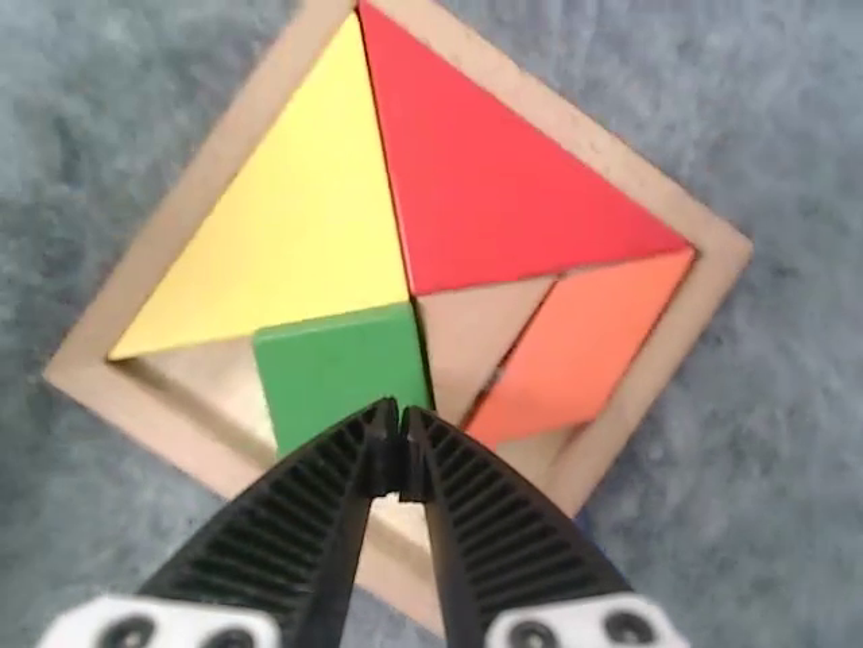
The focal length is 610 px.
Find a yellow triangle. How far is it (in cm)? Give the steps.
Position in the image: (283, 257)
Opposite edges: (229, 185), (394, 303)
Apparent size = sqrt((394 - 229)**2 + (303 - 185)**2) = 203 px
True size ~ 4.7 cm
Depth = focal length * true size / apparent size = 610 * 4.7 / 203 = 14.1 cm
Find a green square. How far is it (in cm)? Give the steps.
Position in the image: (337, 371)
Opposite edges: (264, 394), (422, 356)
Apparent size = sqrt((422 - 264)**2 + (394 - 356)**2) = 163 px
True size ~ 3.8 cm
Depth = focal length * true size / apparent size = 610 * 3.8 / 163 = 14.2 cm
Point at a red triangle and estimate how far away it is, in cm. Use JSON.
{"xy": [486, 189], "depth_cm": 14.5}
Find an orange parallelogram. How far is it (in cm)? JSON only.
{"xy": [580, 338], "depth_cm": 14.8}
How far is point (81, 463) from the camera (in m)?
0.149
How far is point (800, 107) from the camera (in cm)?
15.9
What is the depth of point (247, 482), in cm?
14.4
